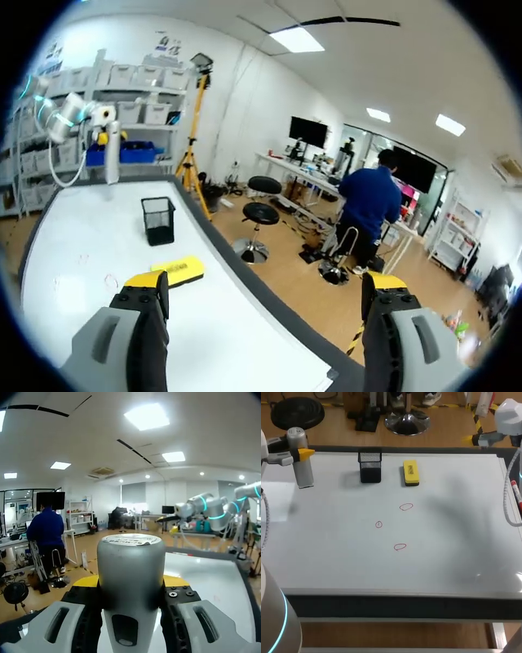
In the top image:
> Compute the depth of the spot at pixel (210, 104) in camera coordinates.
about 224.9 cm
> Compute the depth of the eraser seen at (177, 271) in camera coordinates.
about 28.4 cm
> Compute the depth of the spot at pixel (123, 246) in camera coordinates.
about 30.0 cm
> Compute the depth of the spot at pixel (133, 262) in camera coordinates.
about 27.6 cm
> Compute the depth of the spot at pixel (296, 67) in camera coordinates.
about 267.5 cm
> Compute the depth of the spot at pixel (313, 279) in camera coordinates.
about 145.2 cm
